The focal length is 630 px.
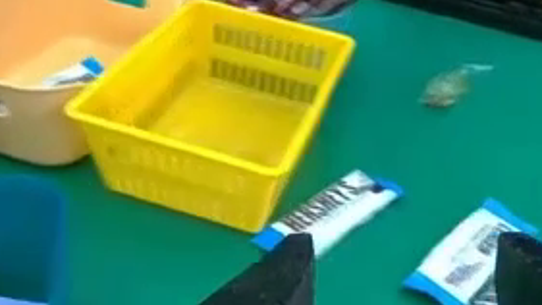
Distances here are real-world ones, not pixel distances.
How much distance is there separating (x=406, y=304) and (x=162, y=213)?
13.6cm

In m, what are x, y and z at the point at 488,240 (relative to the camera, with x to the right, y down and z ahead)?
(0.120, 0.048, 0.334)

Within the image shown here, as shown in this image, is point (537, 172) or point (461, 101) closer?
point (537, 172)

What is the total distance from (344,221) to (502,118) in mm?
186

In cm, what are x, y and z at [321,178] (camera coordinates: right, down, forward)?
(3.1, 1.6, 37.5)

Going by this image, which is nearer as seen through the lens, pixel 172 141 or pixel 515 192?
pixel 172 141

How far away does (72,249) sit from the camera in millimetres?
314

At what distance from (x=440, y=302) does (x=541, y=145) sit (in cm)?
18.4

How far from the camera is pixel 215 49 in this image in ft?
1.399

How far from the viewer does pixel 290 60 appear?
413mm

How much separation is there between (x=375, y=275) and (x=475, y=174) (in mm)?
118

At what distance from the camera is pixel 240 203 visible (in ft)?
1.022

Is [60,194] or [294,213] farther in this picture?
[294,213]

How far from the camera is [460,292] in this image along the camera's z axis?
0.994ft

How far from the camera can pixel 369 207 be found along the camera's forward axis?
345 millimetres

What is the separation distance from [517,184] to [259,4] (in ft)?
0.725

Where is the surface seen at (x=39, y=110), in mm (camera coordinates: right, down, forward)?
(-116, -21, 325)

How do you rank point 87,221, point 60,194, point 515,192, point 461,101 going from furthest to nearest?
point 461,101 > point 515,192 > point 87,221 > point 60,194

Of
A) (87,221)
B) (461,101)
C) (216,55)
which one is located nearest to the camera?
(87,221)

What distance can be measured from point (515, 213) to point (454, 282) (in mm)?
87

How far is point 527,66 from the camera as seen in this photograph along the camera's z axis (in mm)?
518

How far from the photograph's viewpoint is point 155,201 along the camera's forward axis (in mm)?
336

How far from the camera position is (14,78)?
0.416m
